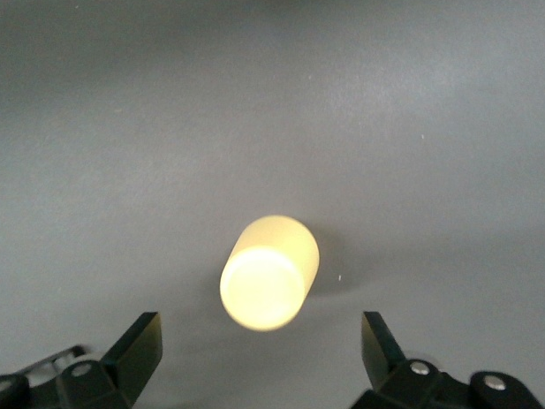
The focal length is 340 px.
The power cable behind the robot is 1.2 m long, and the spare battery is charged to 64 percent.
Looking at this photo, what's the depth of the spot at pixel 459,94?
28.2 centimetres
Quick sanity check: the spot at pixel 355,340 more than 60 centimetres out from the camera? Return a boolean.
false
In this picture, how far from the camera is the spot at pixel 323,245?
30.4 centimetres
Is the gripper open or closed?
It is open.
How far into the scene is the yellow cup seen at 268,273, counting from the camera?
22.4 centimetres
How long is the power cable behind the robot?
The power cable is 1.2 m long.
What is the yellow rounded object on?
The yellow object is on a plain grey surface.
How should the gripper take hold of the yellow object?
Gently, by its curved sides.
